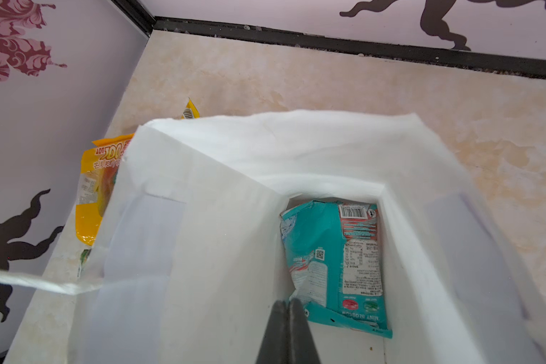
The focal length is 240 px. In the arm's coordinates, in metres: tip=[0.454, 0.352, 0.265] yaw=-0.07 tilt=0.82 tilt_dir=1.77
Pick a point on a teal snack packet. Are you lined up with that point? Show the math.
Teal snack packet: at (328, 254)
Where the gripper would land if lowered straight down: (333, 275)
Gap right in the picture ≈ -0.005 m
Gap up in the picture ≈ 0.023 m
Picture right, in the arm's axes = (cos(yaw), sin(yaw)) = (cos(-0.07), sin(-0.07)) = (0.998, -0.070)
Picture up, in the arm's axes = (-sin(yaw), cos(yaw)) = (0.070, 0.998)
Move = gap right · picture right + gap up · picture up = -0.005 · (0.998, -0.070) + 0.023 · (0.070, 0.998) = (-0.003, 0.023) m
Goal = tip + move = (0.454, 0.352) + (-0.003, 0.023) = (0.451, 0.375) m
Distance to move = √((-0.003)² + 0.023²) = 0.023 m
Lined up (within 0.02 m)? 0.023 ≥ 0.02, so no
